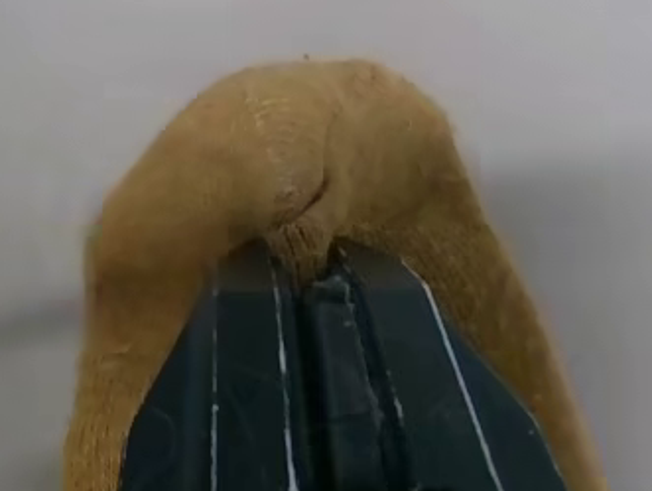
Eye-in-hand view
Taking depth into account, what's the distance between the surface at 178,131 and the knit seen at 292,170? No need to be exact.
20 millimeters.

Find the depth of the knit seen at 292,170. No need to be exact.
98 millimeters.

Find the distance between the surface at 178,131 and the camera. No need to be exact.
107 millimeters.

